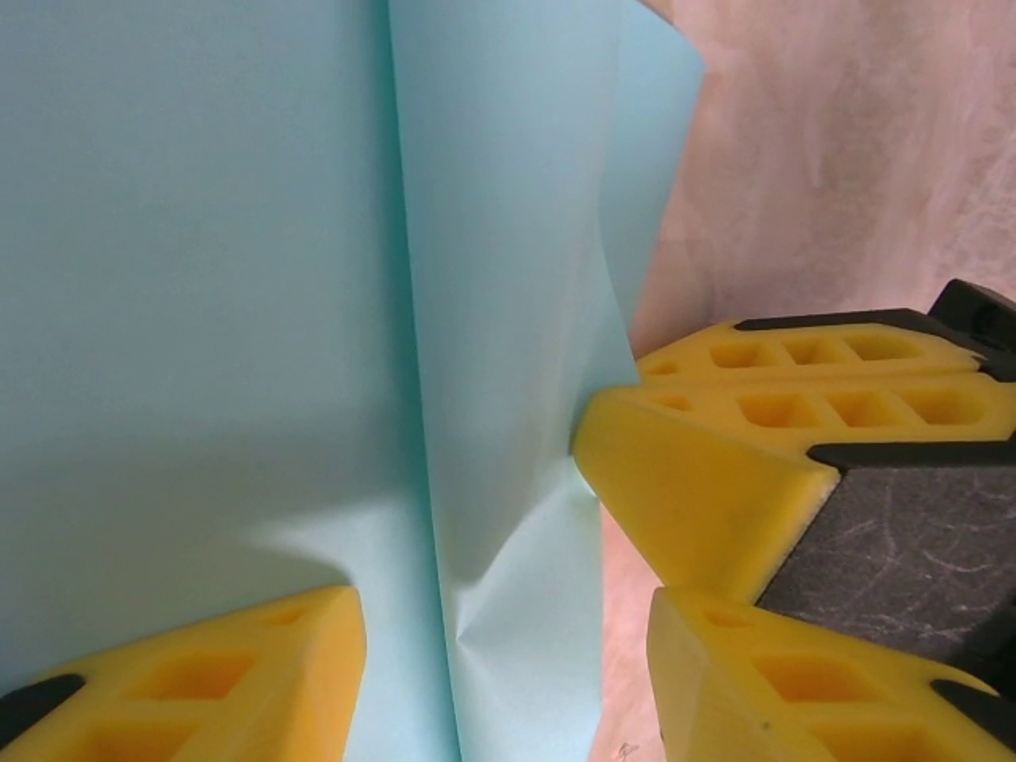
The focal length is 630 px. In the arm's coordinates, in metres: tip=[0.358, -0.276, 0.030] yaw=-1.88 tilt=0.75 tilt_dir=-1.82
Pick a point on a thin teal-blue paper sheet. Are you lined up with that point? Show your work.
Thin teal-blue paper sheet: pixel (277, 389)
Going straight down, the gripper lands at: (463, 583)
Offset right in the picture: about -0.023 m
Offset up in the picture: about 0.039 m
Picture right, in the arm's axes = (cos(yaw), sin(yaw)) = (cos(-1.88), sin(-1.88)) = (-0.304, -0.953)
Picture up, in the arm's axes = (-sin(yaw), cos(yaw)) = (0.953, -0.304)
Move = offset right * picture right + offset up * picture up = -0.023 * (-0.304, -0.953) + 0.039 * (0.953, -0.304) = (0.044, 0.010) m
Target = tip + move = (0.358, -0.276) + (0.044, 0.010) = (0.402, -0.266) m
Length of the move = sqrt(0.044^2 + 0.010^2) = 0.045 m
Lined up (within 0.02 m)? 0.045 >= 0.02, so no
